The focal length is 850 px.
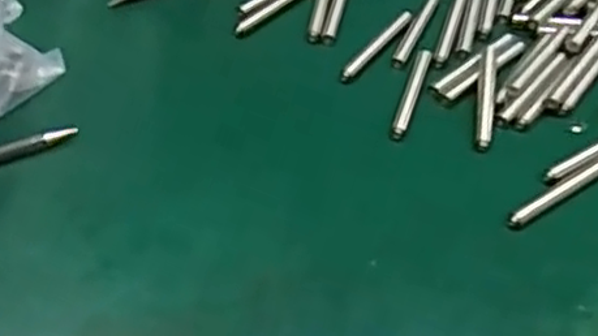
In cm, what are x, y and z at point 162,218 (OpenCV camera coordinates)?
(-6.2, 2.3, 38.0)

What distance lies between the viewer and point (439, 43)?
1.475ft

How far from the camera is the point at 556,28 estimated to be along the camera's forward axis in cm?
44.8

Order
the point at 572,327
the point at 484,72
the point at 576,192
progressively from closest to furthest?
the point at 572,327
the point at 576,192
the point at 484,72

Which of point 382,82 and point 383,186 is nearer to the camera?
point 383,186

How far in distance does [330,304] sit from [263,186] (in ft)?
0.22

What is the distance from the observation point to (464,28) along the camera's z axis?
1.494ft

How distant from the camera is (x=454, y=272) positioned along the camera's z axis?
1.190 ft

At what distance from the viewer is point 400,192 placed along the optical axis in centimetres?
39.1

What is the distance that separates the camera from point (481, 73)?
424 millimetres

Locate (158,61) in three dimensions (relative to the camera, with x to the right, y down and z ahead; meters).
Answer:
(-0.075, -0.057, 0.449)

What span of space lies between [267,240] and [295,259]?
0.01 meters

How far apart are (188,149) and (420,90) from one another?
0.389 feet

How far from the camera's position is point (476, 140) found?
40.4 cm

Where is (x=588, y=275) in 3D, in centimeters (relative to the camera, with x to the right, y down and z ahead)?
(12.0, 4.5, 36.1)

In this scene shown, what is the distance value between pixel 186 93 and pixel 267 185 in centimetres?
7.7

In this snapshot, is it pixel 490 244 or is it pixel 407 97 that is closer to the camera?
pixel 490 244

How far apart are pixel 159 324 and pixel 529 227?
16.5 centimetres

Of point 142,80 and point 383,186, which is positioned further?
point 142,80

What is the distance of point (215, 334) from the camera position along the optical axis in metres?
0.34

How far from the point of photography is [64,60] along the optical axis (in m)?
0.45

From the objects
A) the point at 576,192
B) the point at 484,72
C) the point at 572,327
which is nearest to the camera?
the point at 572,327

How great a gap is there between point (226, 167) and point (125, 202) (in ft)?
0.16
